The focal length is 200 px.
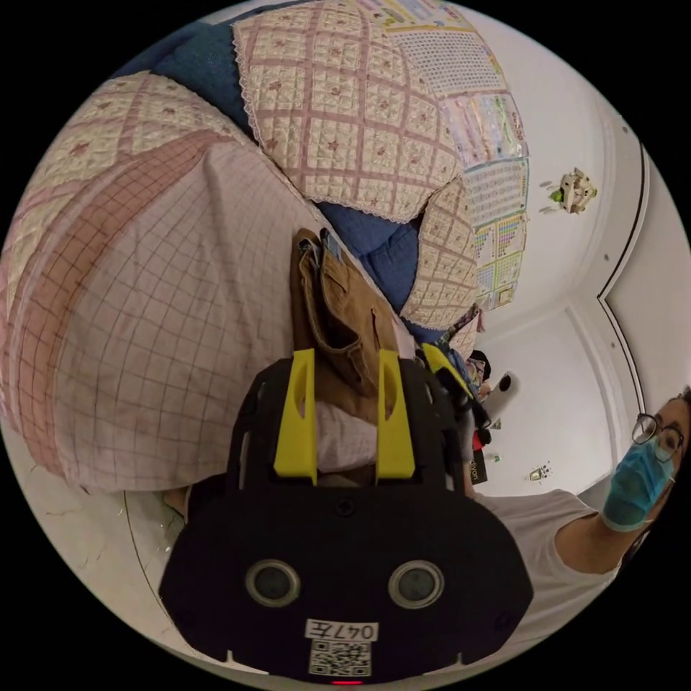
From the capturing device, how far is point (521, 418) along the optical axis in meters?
3.399

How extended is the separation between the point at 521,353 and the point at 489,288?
207.5 cm

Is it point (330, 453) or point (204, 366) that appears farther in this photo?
point (330, 453)

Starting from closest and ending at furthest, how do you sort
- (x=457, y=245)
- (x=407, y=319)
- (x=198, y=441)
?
(x=198, y=441), (x=457, y=245), (x=407, y=319)

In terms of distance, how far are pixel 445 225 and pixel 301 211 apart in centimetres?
117.5

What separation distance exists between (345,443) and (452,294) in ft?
6.347

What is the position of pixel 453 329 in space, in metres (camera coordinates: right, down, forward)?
(1.498, -0.322, 2.717)

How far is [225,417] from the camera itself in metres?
0.252

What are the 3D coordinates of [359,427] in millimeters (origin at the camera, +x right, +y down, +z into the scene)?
(28, 225, 572)

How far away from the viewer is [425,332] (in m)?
2.137

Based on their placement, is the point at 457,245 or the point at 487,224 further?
the point at 487,224

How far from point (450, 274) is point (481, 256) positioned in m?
1.336

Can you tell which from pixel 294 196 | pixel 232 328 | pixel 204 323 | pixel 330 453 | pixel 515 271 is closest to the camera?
pixel 204 323

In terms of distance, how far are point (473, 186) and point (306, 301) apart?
7.964ft

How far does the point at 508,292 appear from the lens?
10.349ft

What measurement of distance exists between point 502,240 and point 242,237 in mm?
3242

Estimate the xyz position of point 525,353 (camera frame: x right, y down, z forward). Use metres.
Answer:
(4.112, 0.055, 3.699)

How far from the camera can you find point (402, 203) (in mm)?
1030

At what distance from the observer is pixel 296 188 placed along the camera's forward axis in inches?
30.11

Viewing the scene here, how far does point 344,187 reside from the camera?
0.814 m

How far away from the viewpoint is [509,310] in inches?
143.70

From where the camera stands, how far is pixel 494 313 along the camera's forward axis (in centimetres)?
368.0

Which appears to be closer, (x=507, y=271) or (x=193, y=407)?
(x=193, y=407)
